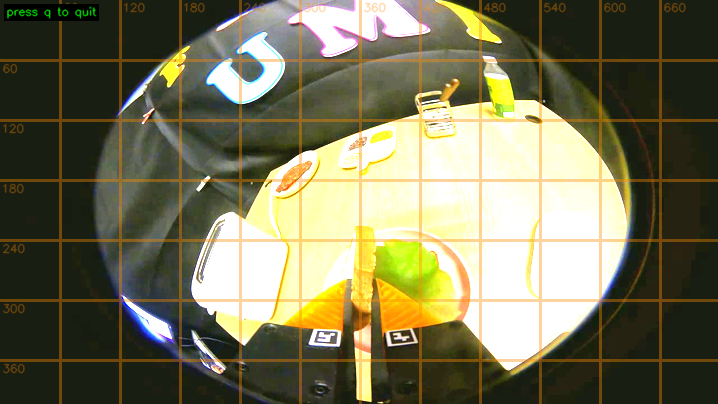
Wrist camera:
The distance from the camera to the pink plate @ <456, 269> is 19.4 centimeters.
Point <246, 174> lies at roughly 82.7 centimeters from the camera.
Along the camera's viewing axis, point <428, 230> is 26.0 centimeters out.
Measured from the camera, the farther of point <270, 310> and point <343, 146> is point <343, 146>.
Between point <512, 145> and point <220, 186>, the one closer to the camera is point <512, 145>.
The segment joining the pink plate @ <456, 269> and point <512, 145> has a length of 30.9 centimeters.
